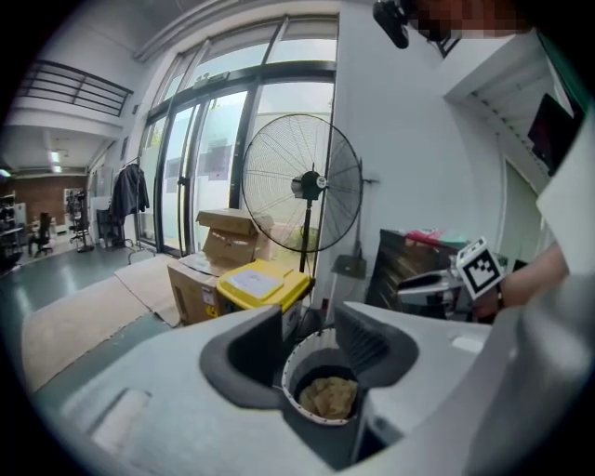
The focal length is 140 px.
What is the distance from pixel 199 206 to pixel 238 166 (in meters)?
0.783

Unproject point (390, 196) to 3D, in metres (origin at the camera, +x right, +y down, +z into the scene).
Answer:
(0.704, -0.309, 1.004)

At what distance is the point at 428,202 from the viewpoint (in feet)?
3.158

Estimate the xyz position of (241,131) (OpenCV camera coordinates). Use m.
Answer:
(-0.708, -1.182, 1.310)

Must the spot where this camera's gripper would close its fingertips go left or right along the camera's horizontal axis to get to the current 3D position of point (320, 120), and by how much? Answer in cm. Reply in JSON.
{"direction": "right", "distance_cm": 8.8}

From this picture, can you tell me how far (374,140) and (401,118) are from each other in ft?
1.264

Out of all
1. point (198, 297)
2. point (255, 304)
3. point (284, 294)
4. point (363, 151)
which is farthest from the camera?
point (363, 151)

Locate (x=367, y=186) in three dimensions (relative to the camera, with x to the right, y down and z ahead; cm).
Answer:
(50.4, -38.2, 101.5)

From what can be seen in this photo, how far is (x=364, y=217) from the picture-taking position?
1.058 metres

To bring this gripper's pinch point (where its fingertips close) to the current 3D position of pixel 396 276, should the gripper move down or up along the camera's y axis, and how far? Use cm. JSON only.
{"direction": "down", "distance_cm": 14.3}

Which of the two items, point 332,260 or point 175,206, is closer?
point 332,260

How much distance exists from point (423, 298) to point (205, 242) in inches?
52.80

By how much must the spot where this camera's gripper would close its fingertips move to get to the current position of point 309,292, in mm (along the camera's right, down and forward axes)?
(23, 255, 611)

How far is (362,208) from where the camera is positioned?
1.049 m

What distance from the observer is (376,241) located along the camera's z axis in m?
1.078

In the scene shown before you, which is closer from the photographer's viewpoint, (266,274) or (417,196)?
(266,274)

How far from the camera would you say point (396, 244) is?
621 millimetres

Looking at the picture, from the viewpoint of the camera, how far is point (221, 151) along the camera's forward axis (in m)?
1.406

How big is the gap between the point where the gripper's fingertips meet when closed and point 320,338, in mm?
592

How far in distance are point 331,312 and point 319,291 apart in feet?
0.724

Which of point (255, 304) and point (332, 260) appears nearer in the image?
point (255, 304)

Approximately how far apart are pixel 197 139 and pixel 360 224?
7.265 ft

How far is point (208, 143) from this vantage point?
1.409 m

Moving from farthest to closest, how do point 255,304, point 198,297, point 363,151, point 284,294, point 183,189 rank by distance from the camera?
point 183,189 > point 363,151 > point 198,297 > point 284,294 > point 255,304

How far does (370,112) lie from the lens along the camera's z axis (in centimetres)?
88.5

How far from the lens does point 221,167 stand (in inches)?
56.80

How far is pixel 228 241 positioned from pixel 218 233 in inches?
4.38
